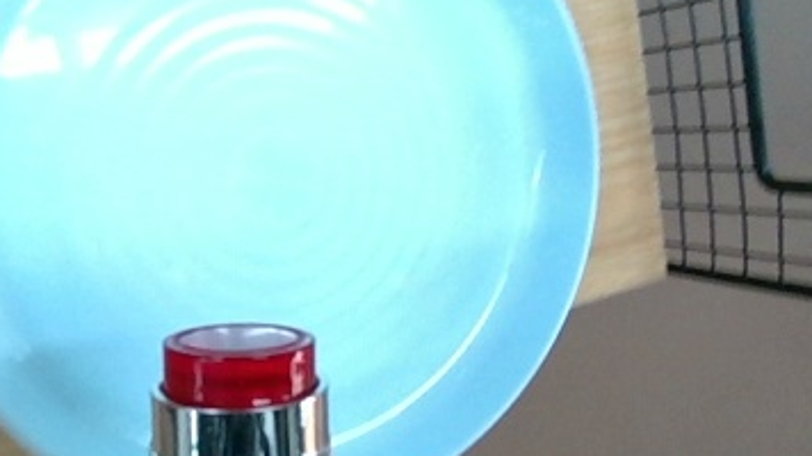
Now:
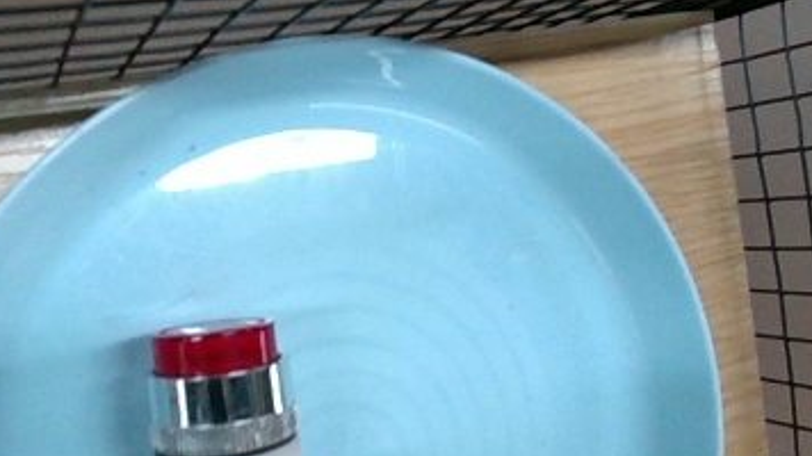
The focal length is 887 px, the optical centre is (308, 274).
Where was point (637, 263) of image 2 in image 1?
[527, 11]
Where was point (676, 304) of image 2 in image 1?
[560, 46]
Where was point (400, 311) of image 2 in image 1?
[321, 48]
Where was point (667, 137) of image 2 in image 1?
out of view
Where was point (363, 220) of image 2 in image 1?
out of view
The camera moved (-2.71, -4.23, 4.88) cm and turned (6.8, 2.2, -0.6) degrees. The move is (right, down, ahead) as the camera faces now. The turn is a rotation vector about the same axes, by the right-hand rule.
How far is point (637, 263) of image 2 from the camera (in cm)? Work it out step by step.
Same point in image 1: (527, 11)
Lens distortion: small
Corrected for the turn = (527, 11) rotated by (-6.8, -2.2, 0.6) degrees = (488, 126)
Shift in x = 488 - 637 = -149 px
Pixels from centre = 488 - 308 = 180 px
Depth = (focal length * move right - pixels from centre * move ahead) / shift = (887 * (-2.71) - 180 * 4.88) / (-149) = (-2403.77 - 878.4) / (-149) = -3282.17 / (-149) = 22.0 cm
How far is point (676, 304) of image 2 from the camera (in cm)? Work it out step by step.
Same point in image 1: (560, 46)
Lens distortion: small
Corrected for the turn = (560, 46) rotated by (-6.8, -2.2, 0.6) degrees = (520, 159)
Shift in x = 520 - 676 = -156 px
Pixels from centre = 520 - 308 = 212 px
Depth = (focal length * move right - pixels from centre * move ahead) / shift = (887 * (-2.71) - 212 * 4.88) / (-156) = (-2403.77 - 1034.56) / (-156) = -3438.33 / (-156) = 22.0 cm
